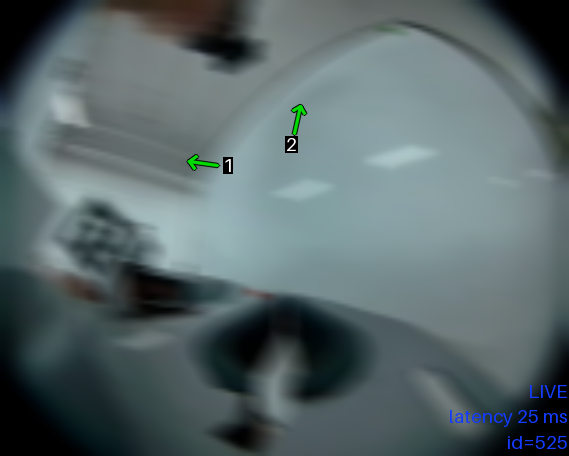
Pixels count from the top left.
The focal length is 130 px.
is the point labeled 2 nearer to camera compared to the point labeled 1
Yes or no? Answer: Yes
